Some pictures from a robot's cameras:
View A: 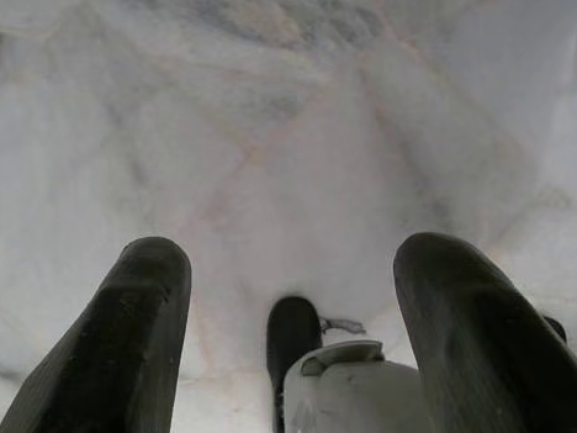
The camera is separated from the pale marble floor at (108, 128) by 65 centimetres.
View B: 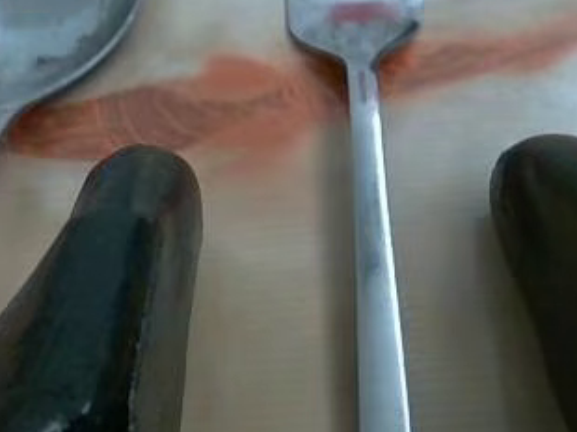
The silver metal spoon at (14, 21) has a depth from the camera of 13 centimetres.
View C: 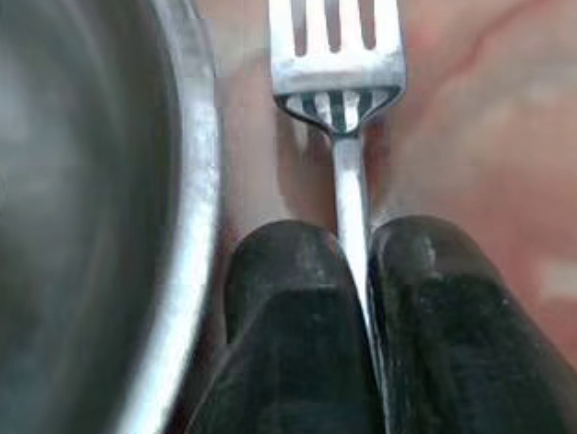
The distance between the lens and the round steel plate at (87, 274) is 11 centimetres.
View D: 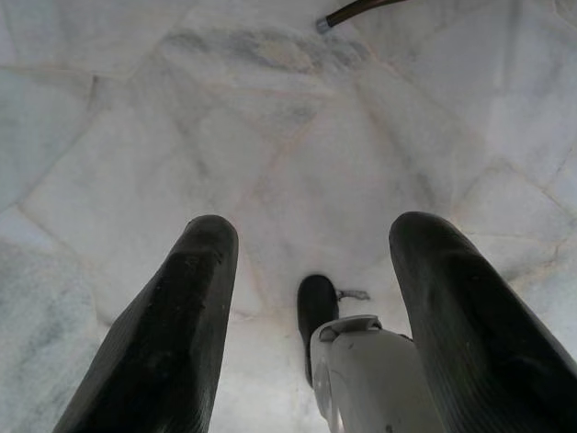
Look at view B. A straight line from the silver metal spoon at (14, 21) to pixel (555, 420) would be 10 centimetres long.
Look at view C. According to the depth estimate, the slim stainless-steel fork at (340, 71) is 14 centimetres from the camera.
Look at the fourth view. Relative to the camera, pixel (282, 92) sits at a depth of 69 centimetres.
